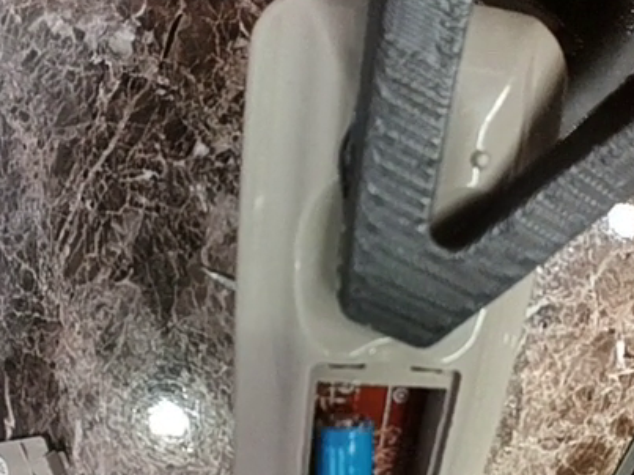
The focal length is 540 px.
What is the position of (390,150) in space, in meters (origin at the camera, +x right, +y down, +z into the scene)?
(0.009, -0.010, 0.062)

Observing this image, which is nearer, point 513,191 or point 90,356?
point 513,191

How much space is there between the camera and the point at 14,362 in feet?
0.61

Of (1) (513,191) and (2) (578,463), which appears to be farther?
(2) (578,463)

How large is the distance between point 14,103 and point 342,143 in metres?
0.17

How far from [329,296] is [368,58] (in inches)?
1.35

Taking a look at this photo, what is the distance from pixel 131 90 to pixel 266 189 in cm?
12.8

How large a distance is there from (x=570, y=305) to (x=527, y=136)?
134 millimetres

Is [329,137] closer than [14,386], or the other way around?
[329,137]

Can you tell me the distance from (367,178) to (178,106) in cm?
13.6

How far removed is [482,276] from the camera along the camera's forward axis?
2.69 inches

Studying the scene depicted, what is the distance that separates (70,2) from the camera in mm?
180

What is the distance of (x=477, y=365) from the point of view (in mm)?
81

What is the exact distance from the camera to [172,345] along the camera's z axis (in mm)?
185

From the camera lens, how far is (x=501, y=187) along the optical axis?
70 mm

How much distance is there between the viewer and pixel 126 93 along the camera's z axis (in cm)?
18.1

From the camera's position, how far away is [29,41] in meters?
0.18

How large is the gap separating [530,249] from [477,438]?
3.8 centimetres

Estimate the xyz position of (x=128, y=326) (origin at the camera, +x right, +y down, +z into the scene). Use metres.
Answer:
(-0.068, 0.031, 0.185)

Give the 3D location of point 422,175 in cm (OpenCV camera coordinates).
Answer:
(1.2, -0.7, 6.3)

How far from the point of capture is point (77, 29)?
181 mm
